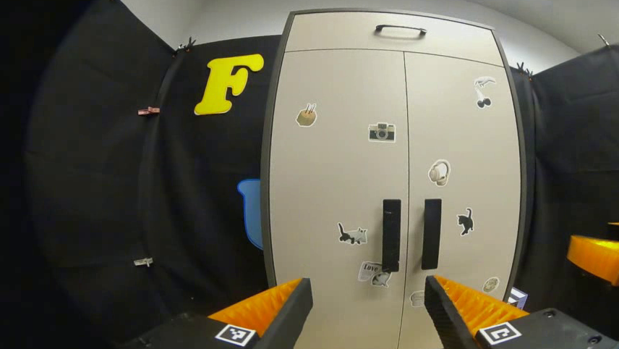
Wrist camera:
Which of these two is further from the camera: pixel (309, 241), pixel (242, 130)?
Pixel (242, 130).
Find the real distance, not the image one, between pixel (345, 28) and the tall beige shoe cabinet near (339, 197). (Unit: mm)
421 millimetres.
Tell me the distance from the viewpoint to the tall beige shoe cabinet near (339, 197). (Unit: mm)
401 millimetres.
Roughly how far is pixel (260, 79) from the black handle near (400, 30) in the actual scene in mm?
625 millimetres.
